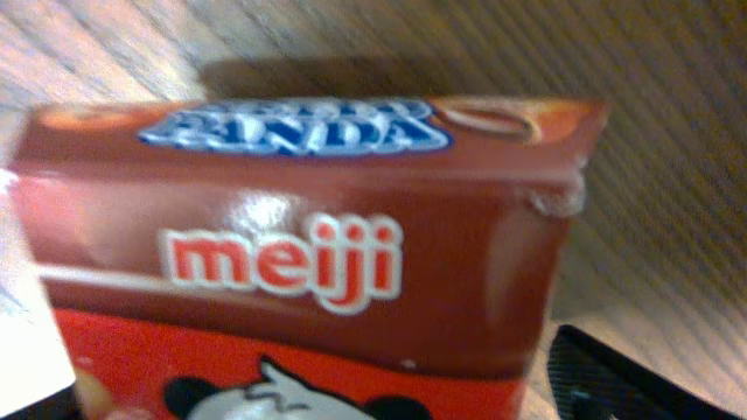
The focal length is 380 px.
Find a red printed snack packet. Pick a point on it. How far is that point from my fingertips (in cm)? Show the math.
Where the fingertips would meet: pixel (372, 344), depth ≈ 9.5 cm
Red printed snack packet: pixel (297, 246), depth ≈ 3.7 cm
Ahead = object depth - fingertip depth = 3.7 - 9.5 = -5.8 cm
Right of the fingertips ≈ -0.7 cm
Down from the fingertips ≈ -3.0 cm
Straight-line distance = √(ahead² + right² + down²) = √((-5.8)² + (-0.7)² + (-3.0)²) = 6.6 cm
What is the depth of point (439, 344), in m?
0.041
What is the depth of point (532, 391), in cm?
11.6
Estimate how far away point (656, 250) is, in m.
0.098
